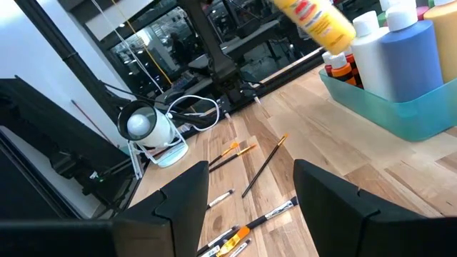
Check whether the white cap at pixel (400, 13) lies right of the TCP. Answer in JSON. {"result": true}
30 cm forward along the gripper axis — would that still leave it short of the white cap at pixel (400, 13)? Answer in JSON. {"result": false}
